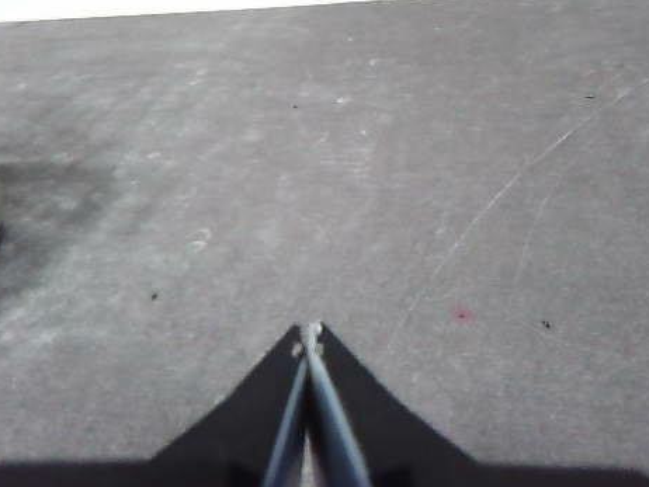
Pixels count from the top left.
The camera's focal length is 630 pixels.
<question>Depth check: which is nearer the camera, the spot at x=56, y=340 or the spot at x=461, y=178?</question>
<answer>the spot at x=56, y=340</answer>
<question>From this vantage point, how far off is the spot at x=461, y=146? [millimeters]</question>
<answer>431 mm</answer>
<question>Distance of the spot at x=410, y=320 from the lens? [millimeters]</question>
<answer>303 mm</answer>
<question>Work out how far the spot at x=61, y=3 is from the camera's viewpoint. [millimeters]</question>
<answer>805 mm</answer>
